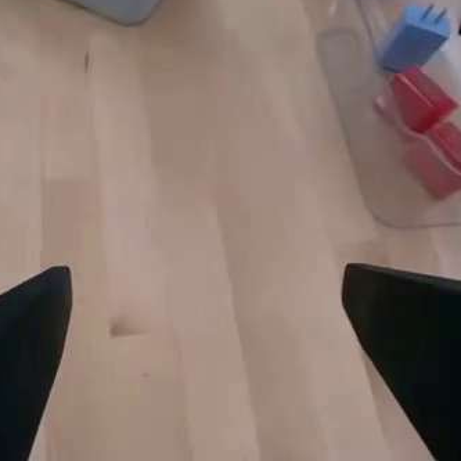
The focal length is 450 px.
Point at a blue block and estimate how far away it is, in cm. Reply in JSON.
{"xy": [417, 36], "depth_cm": 42.4}
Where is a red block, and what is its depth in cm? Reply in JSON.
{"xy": [427, 105], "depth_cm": 39.5}
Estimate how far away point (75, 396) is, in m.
0.306
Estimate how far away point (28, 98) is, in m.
0.399
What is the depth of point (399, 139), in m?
0.433
